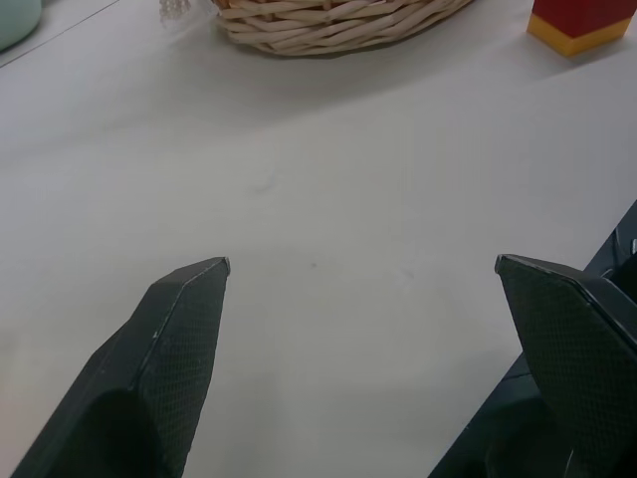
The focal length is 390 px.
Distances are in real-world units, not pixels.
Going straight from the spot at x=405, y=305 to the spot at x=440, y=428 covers 0.04 m.
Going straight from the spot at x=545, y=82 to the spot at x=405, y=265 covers 0.12 m.
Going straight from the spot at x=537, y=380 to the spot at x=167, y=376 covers 0.07 m.
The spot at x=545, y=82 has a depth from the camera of 0.19 m.
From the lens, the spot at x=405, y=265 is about 0.14 m away.
